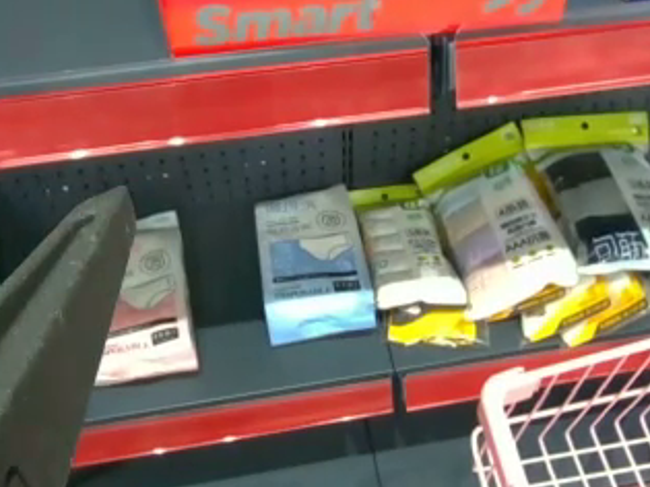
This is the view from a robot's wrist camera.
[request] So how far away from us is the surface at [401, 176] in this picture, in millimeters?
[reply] 861
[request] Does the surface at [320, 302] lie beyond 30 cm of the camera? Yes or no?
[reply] yes
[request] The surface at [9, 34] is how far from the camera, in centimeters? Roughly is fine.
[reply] 41
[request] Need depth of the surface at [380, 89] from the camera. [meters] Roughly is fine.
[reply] 0.39
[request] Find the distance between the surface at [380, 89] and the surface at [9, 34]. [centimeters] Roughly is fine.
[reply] 22
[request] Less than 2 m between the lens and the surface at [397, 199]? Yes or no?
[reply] yes
